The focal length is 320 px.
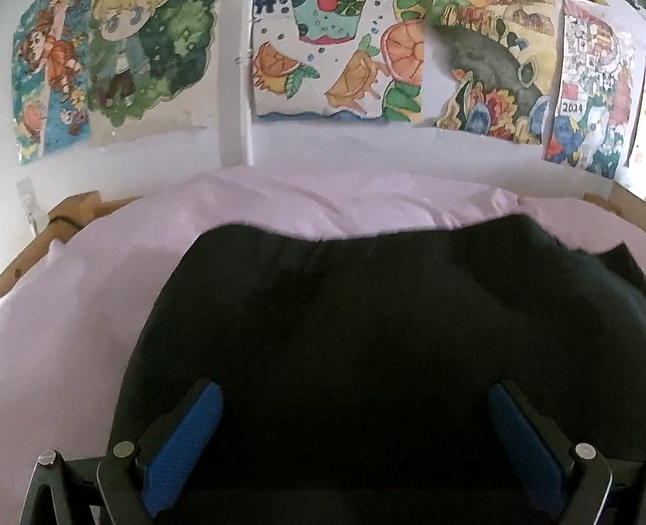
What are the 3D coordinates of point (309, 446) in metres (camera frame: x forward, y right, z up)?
(0.090, -0.005, -0.059)

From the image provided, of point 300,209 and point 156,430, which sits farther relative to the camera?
point 300,209

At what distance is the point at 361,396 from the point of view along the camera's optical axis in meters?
0.102

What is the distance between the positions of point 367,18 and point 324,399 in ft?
1.633

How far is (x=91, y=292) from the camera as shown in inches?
8.13

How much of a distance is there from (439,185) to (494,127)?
18.2 centimetres

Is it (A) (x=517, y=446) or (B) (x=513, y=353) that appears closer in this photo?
(A) (x=517, y=446)

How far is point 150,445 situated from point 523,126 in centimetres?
64.5

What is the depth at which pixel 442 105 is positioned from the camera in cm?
44.7

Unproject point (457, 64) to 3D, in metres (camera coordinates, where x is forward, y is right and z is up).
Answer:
(0.404, 0.207, 0.328)

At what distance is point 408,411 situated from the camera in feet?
0.312

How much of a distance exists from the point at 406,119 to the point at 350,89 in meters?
0.102

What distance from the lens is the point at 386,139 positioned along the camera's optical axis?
477 millimetres

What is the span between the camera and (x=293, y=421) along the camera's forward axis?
0.097m

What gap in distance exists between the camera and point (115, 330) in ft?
0.610

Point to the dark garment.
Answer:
[376,313]

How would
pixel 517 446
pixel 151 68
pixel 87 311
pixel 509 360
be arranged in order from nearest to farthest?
1. pixel 517 446
2. pixel 509 360
3. pixel 87 311
4. pixel 151 68

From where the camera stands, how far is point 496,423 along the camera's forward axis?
0.084 metres
